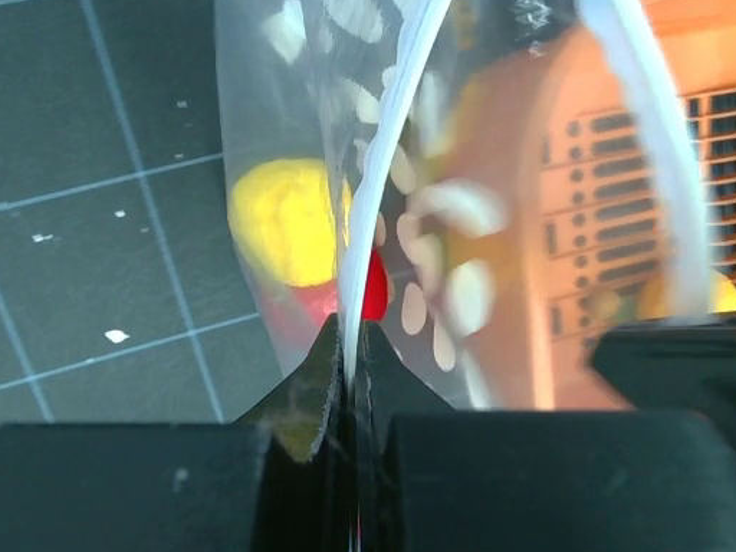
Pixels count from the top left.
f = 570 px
**Question:** Pick the farther one: the surface at x=683, y=26 or the surface at x=715, y=462.
**Answer:** That's the surface at x=683, y=26.

**Question:** Can you tell how far the surface at x=186, y=30 is from the camera?
**Answer:** Maybe 0.328 meters.

**Question:** I need to know if the surface at x=102, y=74 is closer than 0.2 meters to the camera.
**Answer:** Nope.

**Question:** What depth would a depth sensor at the camera report for the surface at x=199, y=7?
**Answer:** Somewhere near 0.326 meters.

**Question:** What is the Euclidean distance between the surface at x=659, y=38 and the surface at x=199, y=7?
**Answer:** They're about 0.300 meters apart.

**Question:** Is the surface at x=692, y=470 at less than 0.06 meters from the camera?
**Answer:** Yep.

